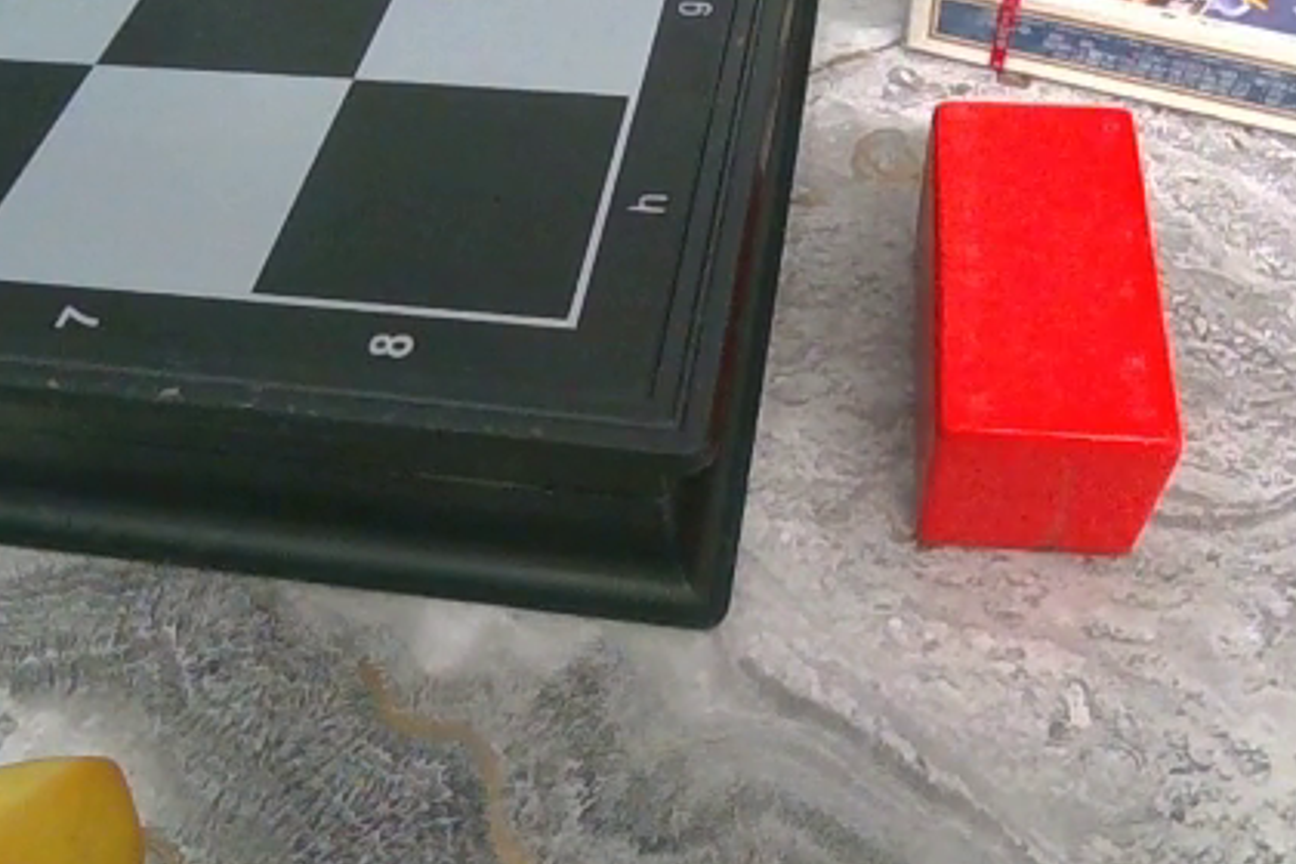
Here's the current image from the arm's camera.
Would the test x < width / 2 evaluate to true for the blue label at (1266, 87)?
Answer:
no
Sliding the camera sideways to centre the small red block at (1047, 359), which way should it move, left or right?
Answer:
right
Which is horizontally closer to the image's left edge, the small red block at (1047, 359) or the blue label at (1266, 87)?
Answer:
the small red block
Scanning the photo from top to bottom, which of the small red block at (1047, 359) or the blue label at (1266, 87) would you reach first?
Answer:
the blue label
